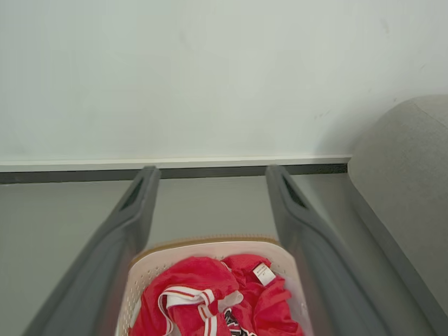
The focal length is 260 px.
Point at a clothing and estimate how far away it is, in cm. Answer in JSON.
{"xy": [209, 297], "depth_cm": 36.7}
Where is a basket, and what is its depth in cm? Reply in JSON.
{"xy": [154, 260], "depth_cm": 42.4}
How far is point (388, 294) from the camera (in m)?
0.539
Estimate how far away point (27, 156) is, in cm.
63.7
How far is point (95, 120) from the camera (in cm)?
60.4
